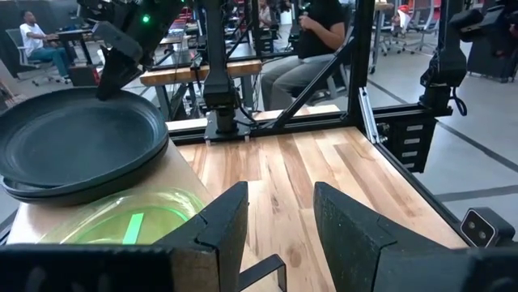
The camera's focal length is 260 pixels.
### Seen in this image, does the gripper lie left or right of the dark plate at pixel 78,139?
Right

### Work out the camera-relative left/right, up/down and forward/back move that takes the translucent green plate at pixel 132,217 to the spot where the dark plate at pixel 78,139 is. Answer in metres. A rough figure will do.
Left 0.11 m, up 0.09 m and forward 0.07 m

